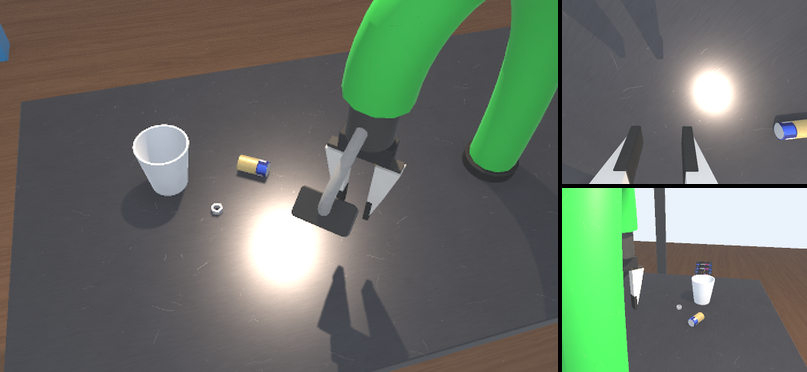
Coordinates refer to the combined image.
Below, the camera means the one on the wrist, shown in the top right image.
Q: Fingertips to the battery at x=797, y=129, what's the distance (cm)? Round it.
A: 20 centimeters
